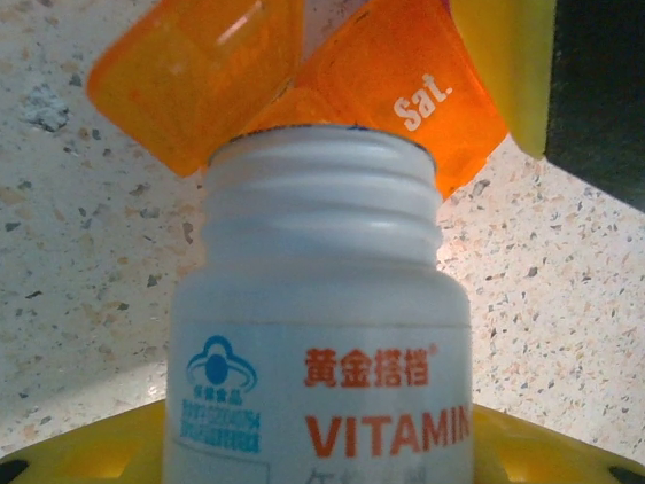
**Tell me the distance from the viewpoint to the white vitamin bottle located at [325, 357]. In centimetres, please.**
5 cm

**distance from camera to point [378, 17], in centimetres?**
8 cm

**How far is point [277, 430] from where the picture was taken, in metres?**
0.05 m

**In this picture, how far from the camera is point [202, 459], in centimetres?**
5 cm

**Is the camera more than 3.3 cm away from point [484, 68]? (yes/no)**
yes

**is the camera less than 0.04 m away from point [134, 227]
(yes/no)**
no

